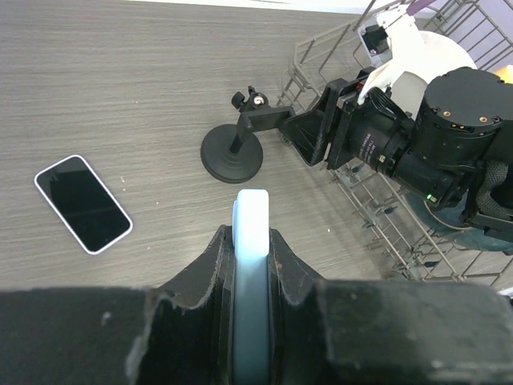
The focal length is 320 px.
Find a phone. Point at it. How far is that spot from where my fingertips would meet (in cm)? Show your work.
Where the fingertips would meet: pixel (250, 232), depth ≈ 14.9 cm
Phone: pixel (70, 186), depth ≈ 46.8 cm
Ahead = object depth − fingertip depth = 46.8 − 14.9 = 31.9 cm
Right of the fingertips ≈ -27.7 cm
Down from the fingertips ≈ -3.0 cm
Total distance = √(ahead² + right² + down²) = √(31.9² + (-27.7)² + (-3.0)²) = 42.4 cm
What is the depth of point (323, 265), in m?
0.555
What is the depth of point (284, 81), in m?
0.650
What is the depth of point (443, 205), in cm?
27.9
